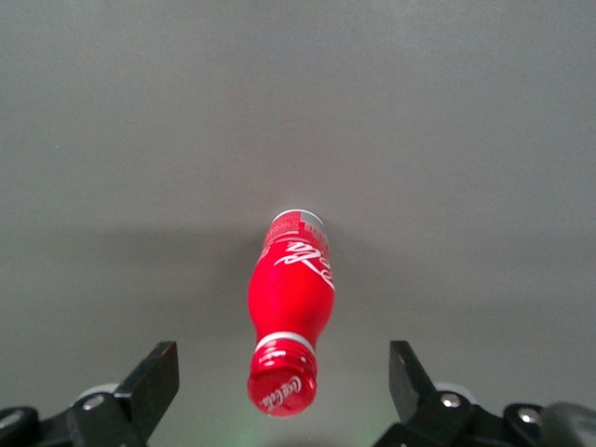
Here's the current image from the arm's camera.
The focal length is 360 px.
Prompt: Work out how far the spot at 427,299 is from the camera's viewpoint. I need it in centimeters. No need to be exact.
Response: 34 centimeters.

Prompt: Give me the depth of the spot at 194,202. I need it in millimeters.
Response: 312 millimeters.

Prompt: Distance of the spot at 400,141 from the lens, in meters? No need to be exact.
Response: 0.30 meters.

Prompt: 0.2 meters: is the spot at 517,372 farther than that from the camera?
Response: Yes.

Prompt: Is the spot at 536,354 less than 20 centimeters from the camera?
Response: No.

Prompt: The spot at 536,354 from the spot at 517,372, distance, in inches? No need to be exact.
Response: 1 inch.

